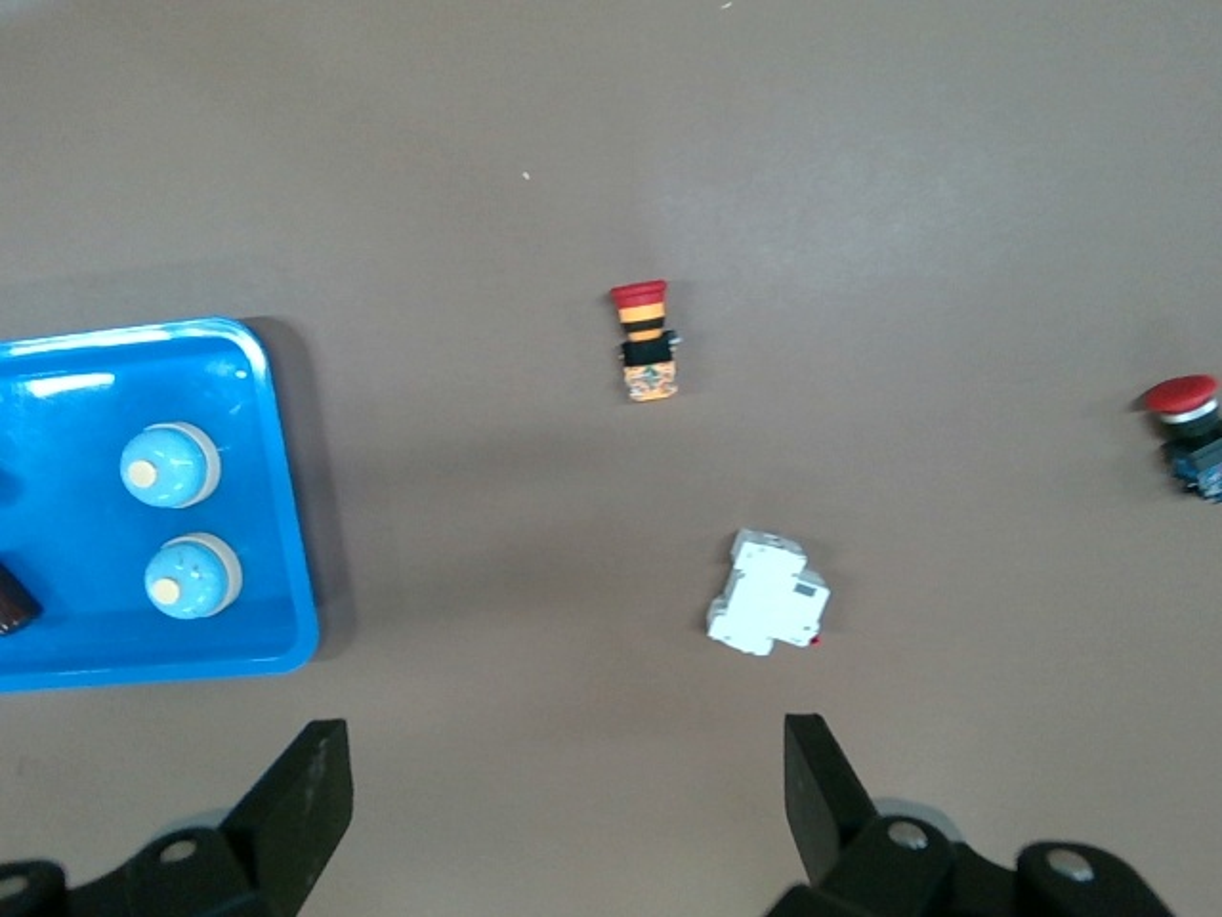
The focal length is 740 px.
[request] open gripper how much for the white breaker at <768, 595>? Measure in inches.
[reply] 2.7 inches.
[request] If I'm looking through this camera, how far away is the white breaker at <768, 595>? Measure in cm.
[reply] 50.3 centimetres.
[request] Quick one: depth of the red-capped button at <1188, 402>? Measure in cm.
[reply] 45.9 centimetres.
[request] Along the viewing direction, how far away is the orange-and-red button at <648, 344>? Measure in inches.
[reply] 19.1 inches.
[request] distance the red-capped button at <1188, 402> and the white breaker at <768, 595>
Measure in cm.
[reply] 28.9 centimetres.
